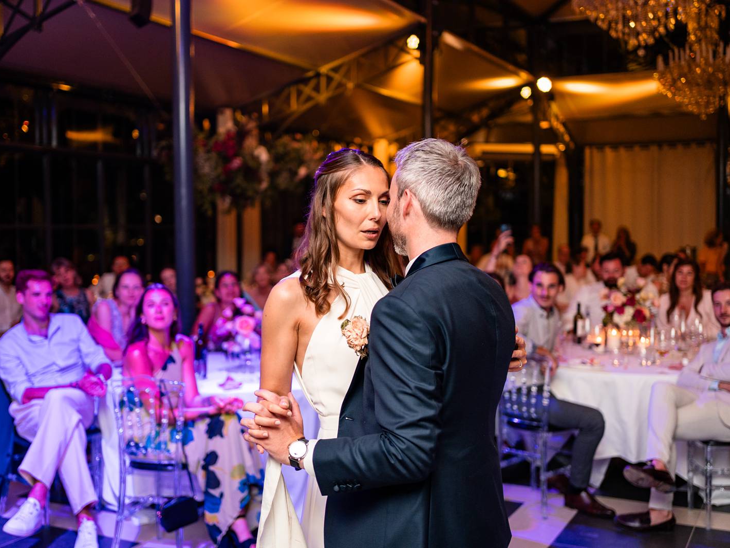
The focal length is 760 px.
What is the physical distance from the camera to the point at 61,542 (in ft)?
13.4

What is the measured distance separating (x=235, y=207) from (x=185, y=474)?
3298 millimetres

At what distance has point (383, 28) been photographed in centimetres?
951

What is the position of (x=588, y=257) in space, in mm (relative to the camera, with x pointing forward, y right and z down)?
(12460, 3661, -274)

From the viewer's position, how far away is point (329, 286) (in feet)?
7.16

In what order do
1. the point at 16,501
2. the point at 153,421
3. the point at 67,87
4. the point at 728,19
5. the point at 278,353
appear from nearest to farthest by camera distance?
1. the point at 278,353
2. the point at 153,421
3. the point at 16,501
4. the point at 67,87
5. the point at 728,19

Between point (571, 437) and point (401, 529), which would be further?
point (571, 437)

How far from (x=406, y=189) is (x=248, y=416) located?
248cm

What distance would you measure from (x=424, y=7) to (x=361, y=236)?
7983mm

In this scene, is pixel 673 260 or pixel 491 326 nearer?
pixel 491 326

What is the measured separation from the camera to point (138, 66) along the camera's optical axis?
27.8ft

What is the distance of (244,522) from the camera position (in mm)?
3810

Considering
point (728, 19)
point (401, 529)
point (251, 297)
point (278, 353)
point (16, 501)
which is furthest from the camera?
point (728, 19)

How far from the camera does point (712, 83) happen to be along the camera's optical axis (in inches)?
289

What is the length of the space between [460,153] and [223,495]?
274 cm

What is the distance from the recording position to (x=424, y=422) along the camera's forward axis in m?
1.47

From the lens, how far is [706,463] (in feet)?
14.1

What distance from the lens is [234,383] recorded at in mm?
4185

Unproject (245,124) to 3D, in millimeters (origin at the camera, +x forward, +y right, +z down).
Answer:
(6707, -1047, -1310)

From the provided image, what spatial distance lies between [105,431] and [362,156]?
3.03 metres

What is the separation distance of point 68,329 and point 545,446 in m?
2.99

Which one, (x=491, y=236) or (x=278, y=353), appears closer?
(x=278, y=353)

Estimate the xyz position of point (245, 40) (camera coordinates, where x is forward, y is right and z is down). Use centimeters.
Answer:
(869, -135, -265)
